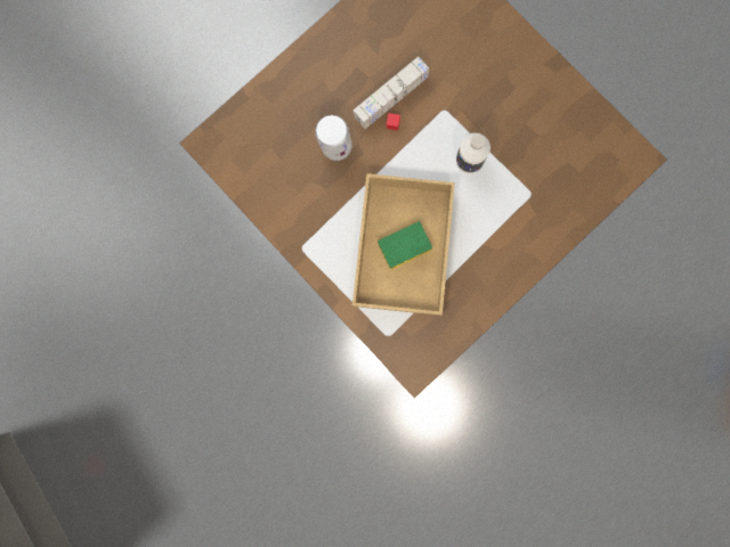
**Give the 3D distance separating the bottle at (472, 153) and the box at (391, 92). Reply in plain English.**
The distance is about 0.25 m.

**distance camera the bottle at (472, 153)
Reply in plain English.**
Somewhere near 1.20 m.

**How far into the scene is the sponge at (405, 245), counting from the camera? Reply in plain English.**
The camera is 1.27 m from the sponge at (405, 245).

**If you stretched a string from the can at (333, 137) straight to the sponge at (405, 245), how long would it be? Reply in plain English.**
approx 0.29 m

